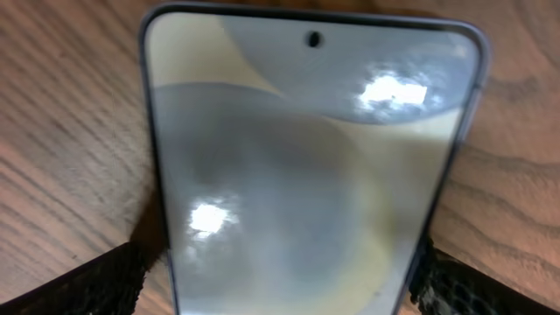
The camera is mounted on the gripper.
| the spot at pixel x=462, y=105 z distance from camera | 71 millimeters. |
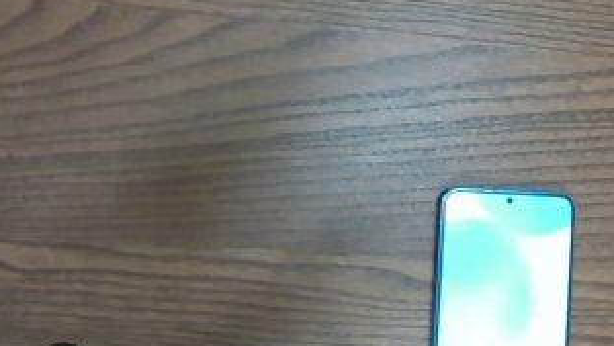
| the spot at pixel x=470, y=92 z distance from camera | 341 millimeters. |
